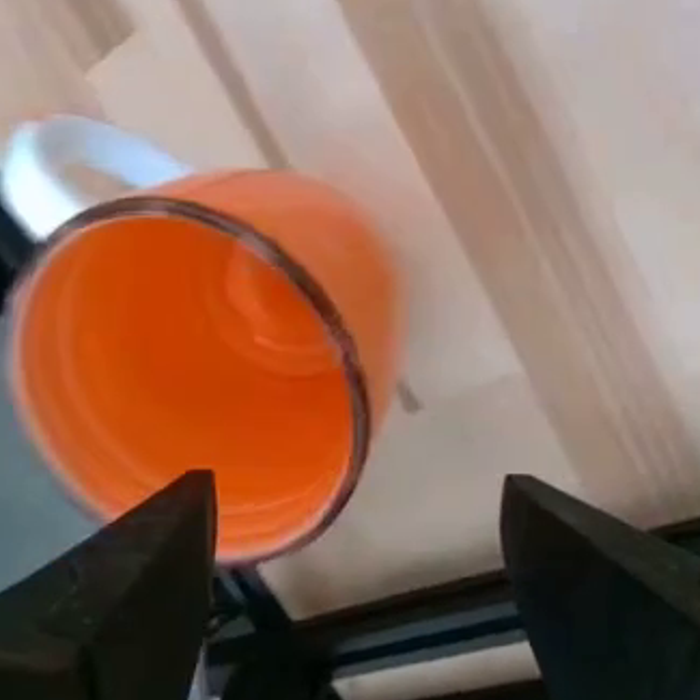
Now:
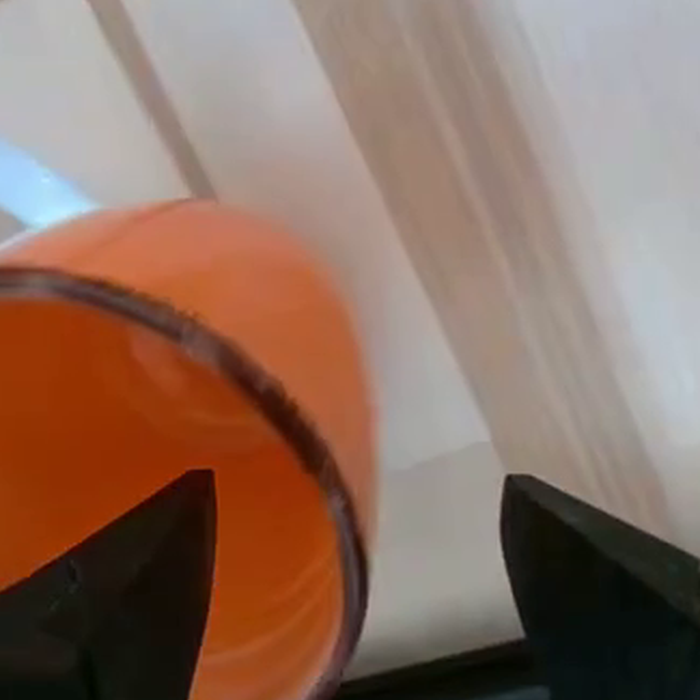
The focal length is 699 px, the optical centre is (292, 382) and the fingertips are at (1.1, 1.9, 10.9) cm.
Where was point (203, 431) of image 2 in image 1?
[279, 358]
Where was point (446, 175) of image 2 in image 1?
[471, 147]
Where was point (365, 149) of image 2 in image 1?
[404, 129]
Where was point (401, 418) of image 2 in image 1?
[449, 353]
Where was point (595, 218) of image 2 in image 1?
[598, 177]
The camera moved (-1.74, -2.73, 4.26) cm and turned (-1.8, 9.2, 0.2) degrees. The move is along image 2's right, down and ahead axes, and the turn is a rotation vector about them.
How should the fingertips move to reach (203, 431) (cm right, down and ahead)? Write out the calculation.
In image 1: (279, 358)
Lens distortion: small
Without the rotation = (279, 358) rotated by (1.8, -9.2, -0.2) degrees = (165, 336)
Shift in y = 336 - 431 = -95 px
Pixels from centre = 336 - 382 = -46 px
Depth = (focal length · move down - pixels from centre · move ahead) / shift = (699 · (-2.73) - (-46) · 4.26) / (-95) = (-1908.27 - (-195.96)) / (-95) = -1712.31 / (-95) = 18.0 cm
Right of the camera = (x - centre x) · depth / focal length = (203 - 292) · 18.0 / 699 = -2.3 cm
Down from the camera = (y - centre y) · depth / focal length = (431 - 382) · 18.0 / 699 = 1.3 cm
From the fingertips = (right, down, depth) - fingertips = (-2.3, 1.3, 18.0) - (1.1, 1.9, 10.9) = (-3.4, -0.6, 7.1) cm
Between the fingers? no
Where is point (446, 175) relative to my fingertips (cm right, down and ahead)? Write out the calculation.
In image 1: (471, 147)
Lens distortion: small
Without the rotation = (471, 147) rotated by (1.8, -9.2, -0.2) degrees = (356, 129)
Shift in x = 356 - 446 = -90 px
Pixels from centre = 356 - 292 = 64 px
Depth = (focal length · move right - pixels from centre · move ahead) / shift = (699 · (-1.74) - 64 · 4.26) / (-90) = (-1216.26 - 272.64) / (-90) = -1488.9 / (-90) = 16.5 cm
Right of the camera = (x - centre x) · depth / focal length = (446 - 292) · 16.5 / 699 = 3.6 cm
Down from the camera = (y - centre y) · depth / focal length = (175 - 382) · 16.5 / 699 = -4.9 cm
From the fingertips = (right, down, depth) - fingertips = (3.6, -4.9, 16.5) - (1.1, 1.9, 10.9) = (2.5, -6.8, 5.6) cm
Between the fingers? no
